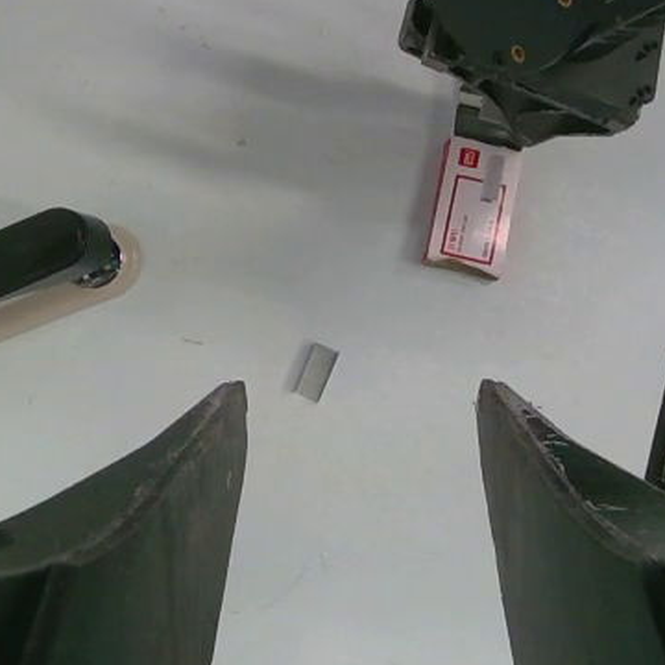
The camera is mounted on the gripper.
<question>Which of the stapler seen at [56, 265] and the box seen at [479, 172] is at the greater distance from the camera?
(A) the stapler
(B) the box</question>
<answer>B</answer>
